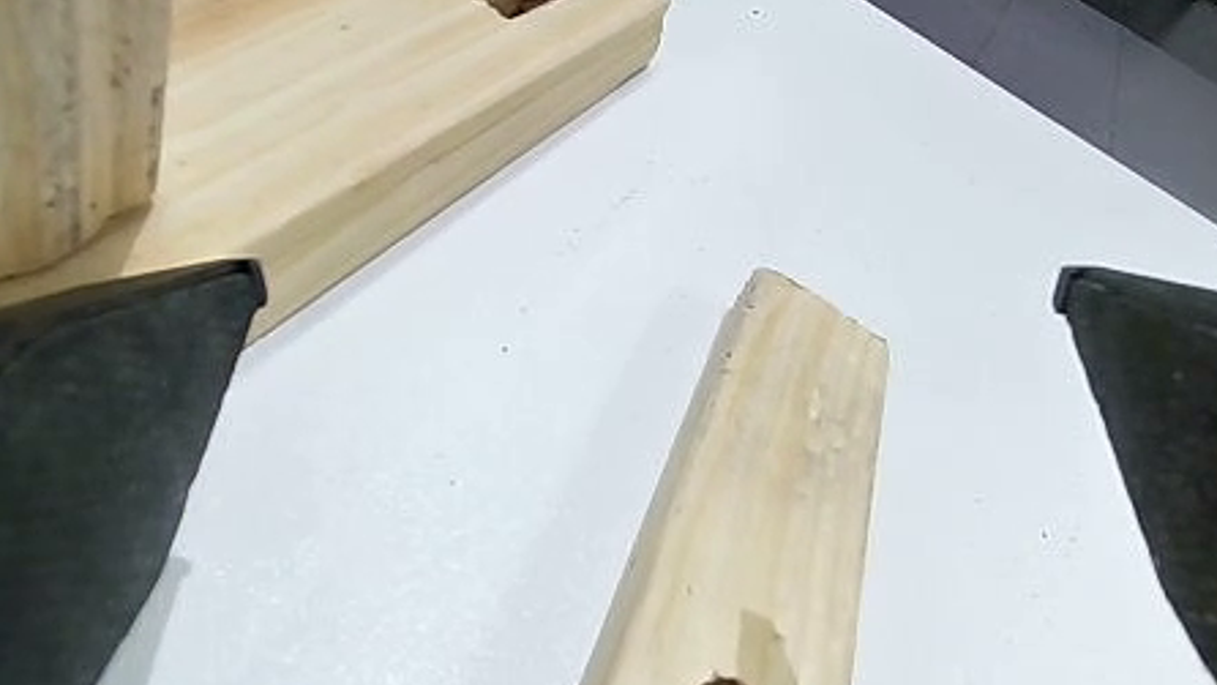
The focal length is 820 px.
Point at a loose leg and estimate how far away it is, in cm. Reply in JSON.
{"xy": [757, 459], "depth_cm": 14.7}
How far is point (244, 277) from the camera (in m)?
0.088
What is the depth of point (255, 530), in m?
0.125
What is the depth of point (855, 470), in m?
0.154
